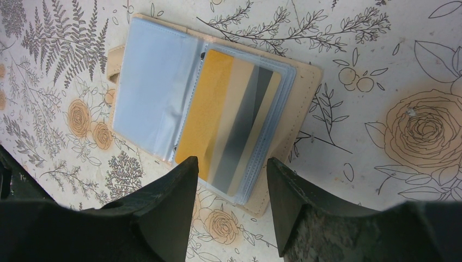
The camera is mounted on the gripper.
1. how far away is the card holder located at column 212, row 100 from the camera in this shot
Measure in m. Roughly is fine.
0.16
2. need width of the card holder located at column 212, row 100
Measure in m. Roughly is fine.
0.10
